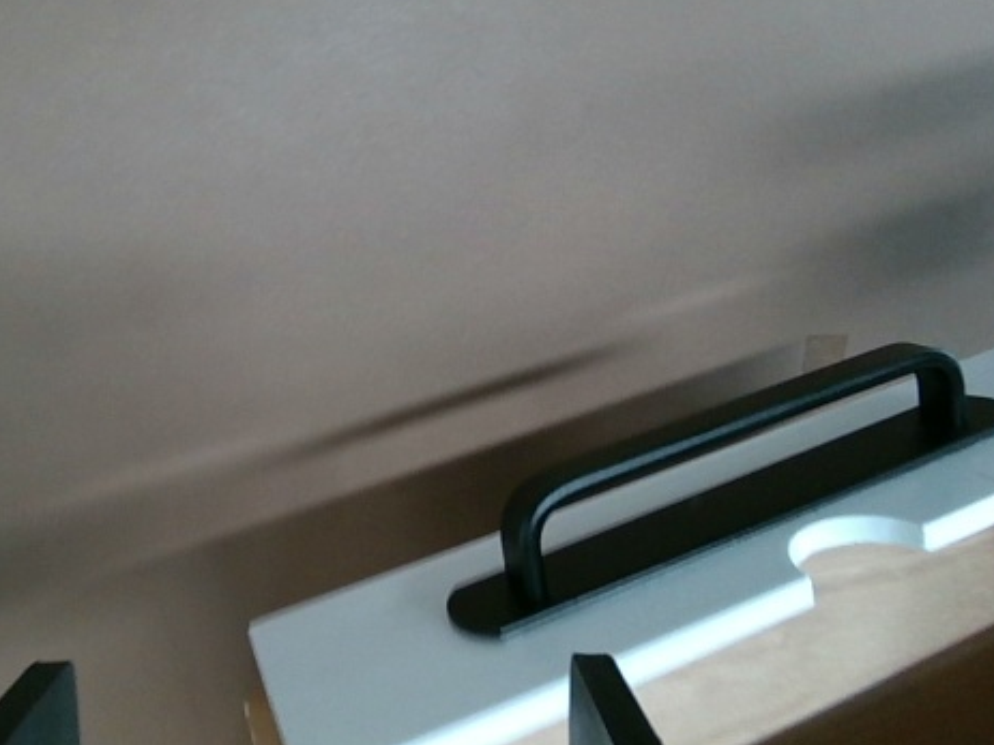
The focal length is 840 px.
Am I, at my fingertips, closer than 190mm to the handle? Write 1 for yes and 0 for no.

1

